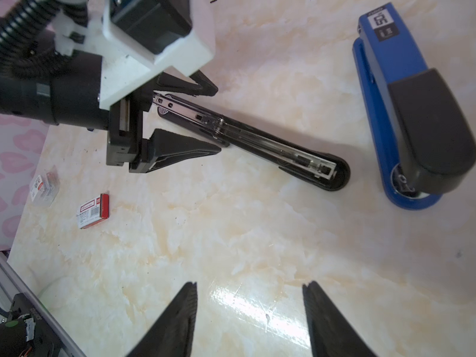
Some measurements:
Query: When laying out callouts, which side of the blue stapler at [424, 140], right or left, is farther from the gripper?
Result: right
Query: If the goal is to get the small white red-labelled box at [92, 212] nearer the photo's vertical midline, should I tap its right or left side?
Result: left
